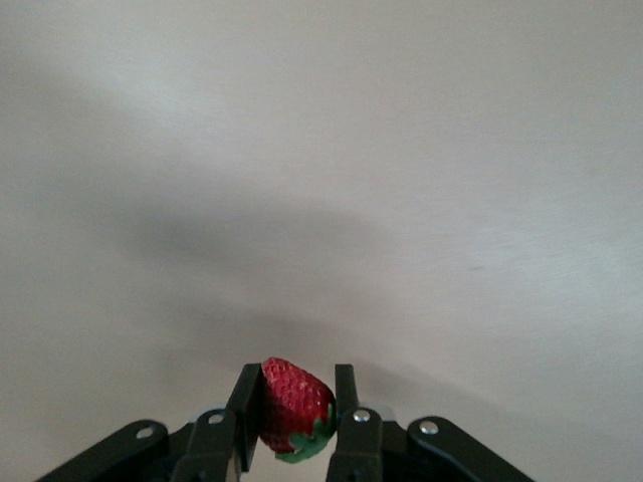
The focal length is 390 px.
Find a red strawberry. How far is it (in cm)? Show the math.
Location: (297, 424)
Edge pixels: (297, 461), (298, 368)
Apparent span = sqrt((298 - 297)^2 + (461 - 368)^2) = 93 px
Physical span: about 3.1 cm
Distance = focal length * physical span / apparent span = 390 * 3.1 / 93 = 13.0 cm
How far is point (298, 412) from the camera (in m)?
0.130
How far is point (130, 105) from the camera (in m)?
0.224
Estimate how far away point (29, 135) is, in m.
0.233
